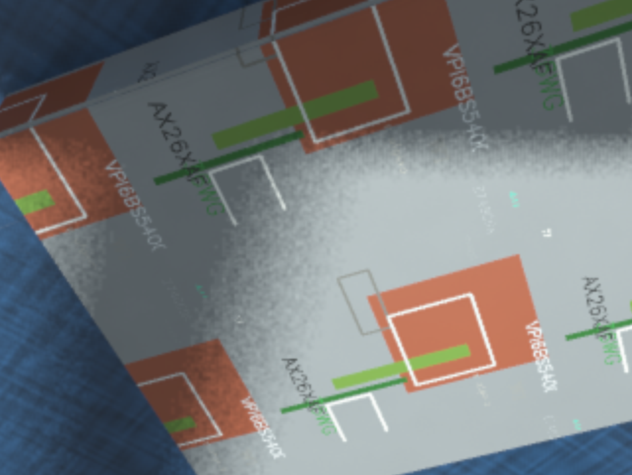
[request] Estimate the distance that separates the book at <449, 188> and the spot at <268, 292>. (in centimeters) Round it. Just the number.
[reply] 5
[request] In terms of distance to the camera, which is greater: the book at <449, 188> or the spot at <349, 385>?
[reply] spot at <349, 385>
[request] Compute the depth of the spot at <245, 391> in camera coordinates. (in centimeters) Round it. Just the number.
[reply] 23
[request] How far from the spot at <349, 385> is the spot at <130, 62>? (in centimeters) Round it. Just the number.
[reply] 10
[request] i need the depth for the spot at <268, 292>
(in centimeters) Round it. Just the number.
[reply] 22
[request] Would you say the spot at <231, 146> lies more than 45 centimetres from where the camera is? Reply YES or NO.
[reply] NO
